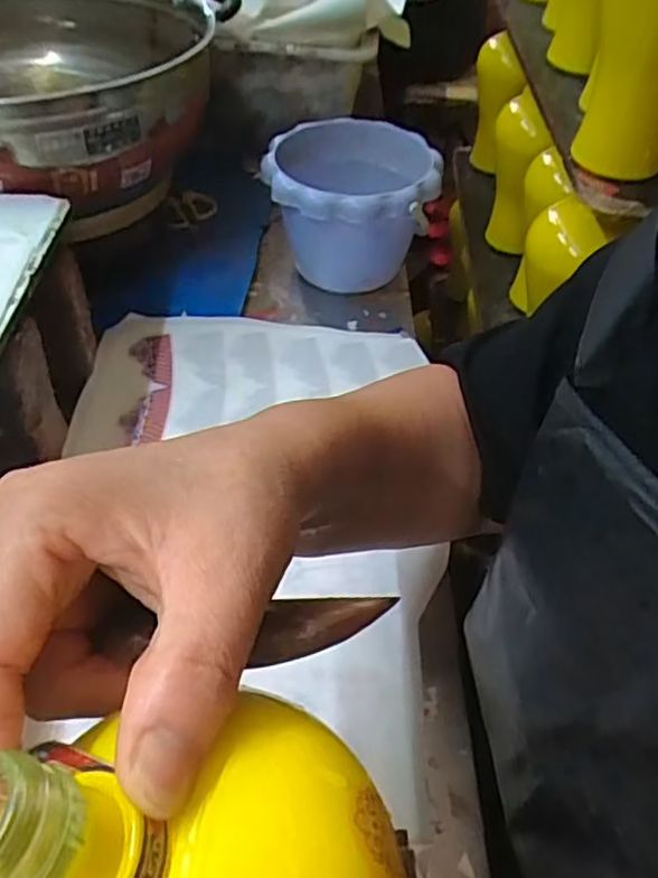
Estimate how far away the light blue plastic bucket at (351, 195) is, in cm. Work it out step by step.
Endpoints: (261, 176), (443, 176)
Actual size ≈ 17.4 cm
Size in the image = 443 - 261 = 182 px
Focal length ≈ 690 px
Distance = focal length · actual size / size in the image = 690 · 17.4 / 182 = 66.0 cm
